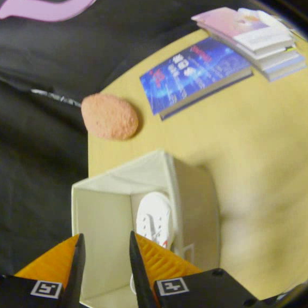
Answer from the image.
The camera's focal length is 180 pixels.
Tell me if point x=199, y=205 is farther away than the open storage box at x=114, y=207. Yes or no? no
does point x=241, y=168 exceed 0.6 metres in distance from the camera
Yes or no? no
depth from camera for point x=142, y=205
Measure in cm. 36.5 centimetres
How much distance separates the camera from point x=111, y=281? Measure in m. 0.263 metres
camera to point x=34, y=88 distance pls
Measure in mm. 625 millimetres
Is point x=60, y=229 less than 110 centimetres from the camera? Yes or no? yes
